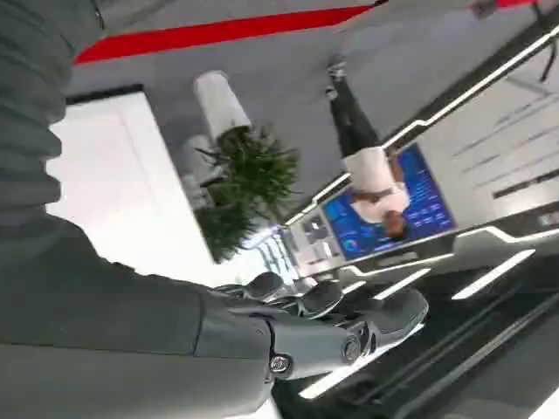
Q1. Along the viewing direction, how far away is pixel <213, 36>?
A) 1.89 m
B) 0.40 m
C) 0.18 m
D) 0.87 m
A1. D

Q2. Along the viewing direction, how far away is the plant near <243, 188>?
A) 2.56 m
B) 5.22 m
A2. A

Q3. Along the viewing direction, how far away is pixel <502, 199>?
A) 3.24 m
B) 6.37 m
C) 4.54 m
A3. C

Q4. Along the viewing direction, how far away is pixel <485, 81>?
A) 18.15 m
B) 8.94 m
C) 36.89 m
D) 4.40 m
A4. D

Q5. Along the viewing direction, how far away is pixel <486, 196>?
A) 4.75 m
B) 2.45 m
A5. A

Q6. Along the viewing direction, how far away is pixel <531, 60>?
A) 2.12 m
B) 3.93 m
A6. B

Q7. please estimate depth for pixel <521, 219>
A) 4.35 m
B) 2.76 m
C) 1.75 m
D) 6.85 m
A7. A

